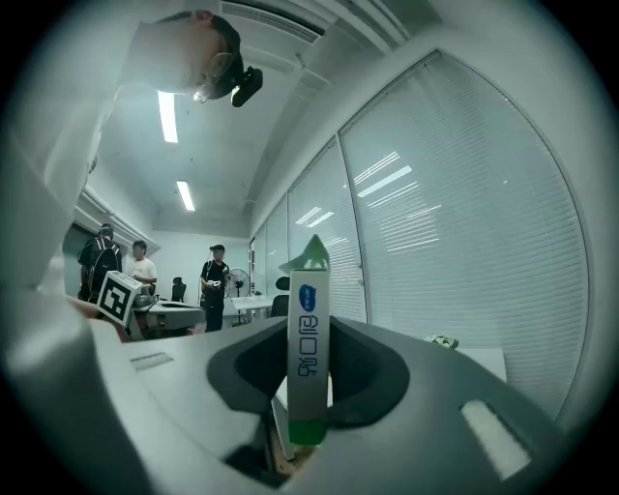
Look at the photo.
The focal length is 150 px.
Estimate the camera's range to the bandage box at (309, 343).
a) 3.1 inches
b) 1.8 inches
a) 3.1 inches

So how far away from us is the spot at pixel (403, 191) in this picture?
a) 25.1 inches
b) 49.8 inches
a) 25.1 inches

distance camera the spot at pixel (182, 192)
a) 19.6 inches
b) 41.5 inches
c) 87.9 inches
c) 87.9 inches

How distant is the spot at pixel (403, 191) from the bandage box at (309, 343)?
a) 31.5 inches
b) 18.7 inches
a) 31.5 inches

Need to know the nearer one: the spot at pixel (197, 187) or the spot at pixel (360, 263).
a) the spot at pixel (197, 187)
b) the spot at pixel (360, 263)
b) the spot at pixel (360, 263)

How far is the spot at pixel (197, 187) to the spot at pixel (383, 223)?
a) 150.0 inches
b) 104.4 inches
a) 150.0 inches

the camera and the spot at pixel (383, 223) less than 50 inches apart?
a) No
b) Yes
b) Yes

